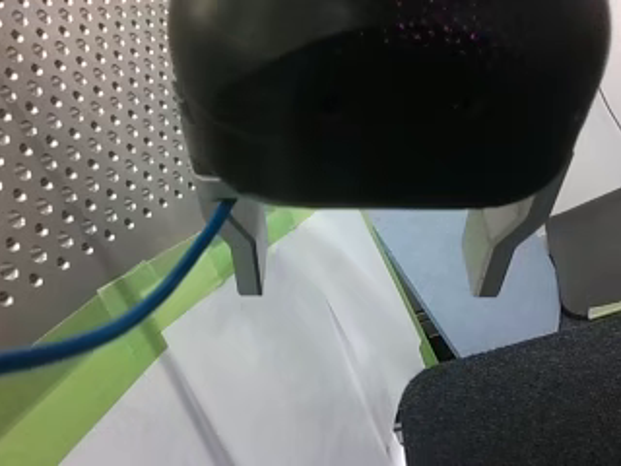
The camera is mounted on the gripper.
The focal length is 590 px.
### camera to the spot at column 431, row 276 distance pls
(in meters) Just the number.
0.841

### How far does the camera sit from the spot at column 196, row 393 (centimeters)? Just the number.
36.4

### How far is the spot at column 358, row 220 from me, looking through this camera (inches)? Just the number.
28.6

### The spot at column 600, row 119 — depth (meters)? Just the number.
1.260

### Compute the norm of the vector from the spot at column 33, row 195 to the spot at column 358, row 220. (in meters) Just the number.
0.463

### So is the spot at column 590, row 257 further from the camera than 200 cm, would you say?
no

